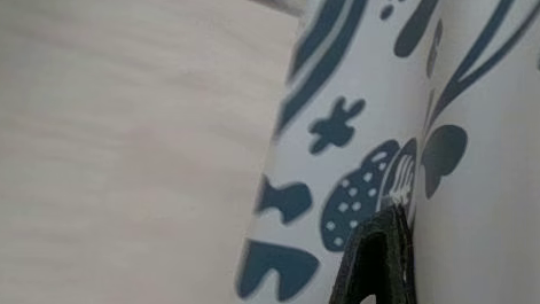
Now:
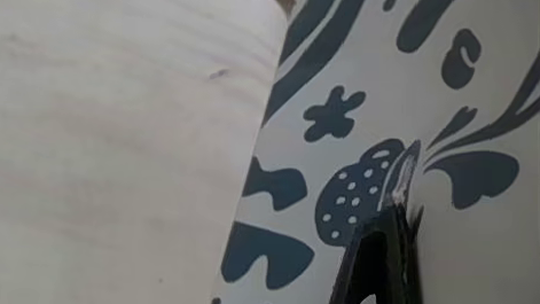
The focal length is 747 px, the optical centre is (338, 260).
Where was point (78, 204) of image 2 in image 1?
[227, 188]
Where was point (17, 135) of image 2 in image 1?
[188, 139]
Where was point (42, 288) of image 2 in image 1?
[198, 240]
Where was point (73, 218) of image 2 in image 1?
[223, 197]
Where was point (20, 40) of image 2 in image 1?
[194, 76]
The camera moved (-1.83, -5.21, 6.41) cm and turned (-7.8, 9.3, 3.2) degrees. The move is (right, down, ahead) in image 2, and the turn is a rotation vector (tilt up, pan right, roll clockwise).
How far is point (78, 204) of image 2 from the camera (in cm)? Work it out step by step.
Same point in image 1: (227, 188)
Lens distortion: small
With the camera's turn undone = (227, 188) rotated by (7.8, -9.3, -3.2) degrees = (88, 88)
Shift in y = 88 - 204 = -116 px
Pixels from centre = 88 - 260 = -172 px
Depth = (focal length * move down - pixels from centre * move ahead) / shift = (747 * (-5.21) - (-172) * 6.41) / (-116) = (-3891.87 - (-1102.52)) / (-116) = -2789.35 / (-116) = 24.0 cm
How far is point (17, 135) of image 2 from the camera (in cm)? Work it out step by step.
Same point in image 1: (188, 139)
Lens distortion: small
With the camera's turn undone = (188, 139) rotated by (7.8, -9.3, -3.2) degrees = (39, 36)
Shift in y = 36 - 135 = -99 px
Pixels from centre = 36 - 260 = -224 px
Depth = (focal length * move down - pixels from centre * move ahead) / shift = (747 * (-5.21) - (-224) * 6.41) / (-99) = (-3891.87 - (-1435.84)) / (-99) = -2456.03 / (-99) = 24.8 cm
